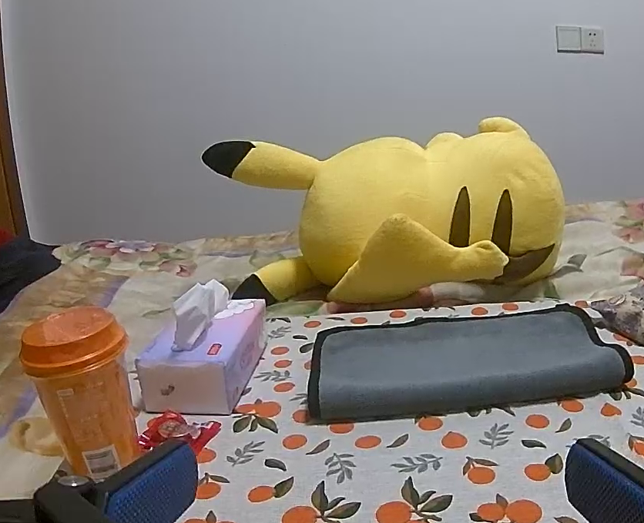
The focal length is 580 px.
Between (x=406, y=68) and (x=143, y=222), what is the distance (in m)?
1.027

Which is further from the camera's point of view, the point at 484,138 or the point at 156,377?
the point at 484,138

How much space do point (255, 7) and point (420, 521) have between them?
1.722 m

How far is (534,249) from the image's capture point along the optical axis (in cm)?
76.7

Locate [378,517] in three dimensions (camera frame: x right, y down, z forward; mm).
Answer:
(36, 173, 362)

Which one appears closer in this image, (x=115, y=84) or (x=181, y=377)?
(x=181, y=377)

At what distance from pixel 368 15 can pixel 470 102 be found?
434 mm

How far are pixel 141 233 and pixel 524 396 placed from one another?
1706mm

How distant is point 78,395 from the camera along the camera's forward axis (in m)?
0.365

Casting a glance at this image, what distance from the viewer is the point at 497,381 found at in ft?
1.592

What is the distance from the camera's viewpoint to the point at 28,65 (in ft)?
5.911

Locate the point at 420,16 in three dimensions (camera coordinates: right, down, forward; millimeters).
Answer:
(298, -792, 1706)

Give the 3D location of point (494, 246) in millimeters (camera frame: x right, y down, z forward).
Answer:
(227, -21, 738)

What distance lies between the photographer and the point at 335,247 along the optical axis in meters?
0.780

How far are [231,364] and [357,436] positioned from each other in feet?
0.443

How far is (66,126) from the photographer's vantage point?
1.861 metres

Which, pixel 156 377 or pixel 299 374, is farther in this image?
pixel 299 374

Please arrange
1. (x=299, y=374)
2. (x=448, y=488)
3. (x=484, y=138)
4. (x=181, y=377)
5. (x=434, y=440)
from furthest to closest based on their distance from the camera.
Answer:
1. (x=484, y=138)
2. (x=299, y=374)
3. (x=181, y=377)
4. (x=434, y=440)
5. (x=448, y=488)

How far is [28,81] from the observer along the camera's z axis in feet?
5.963

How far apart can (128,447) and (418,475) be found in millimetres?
221

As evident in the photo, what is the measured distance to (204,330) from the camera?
0.552 meters

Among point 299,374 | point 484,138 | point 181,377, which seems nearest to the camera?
point 181,377

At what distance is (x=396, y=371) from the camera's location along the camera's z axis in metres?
0.526
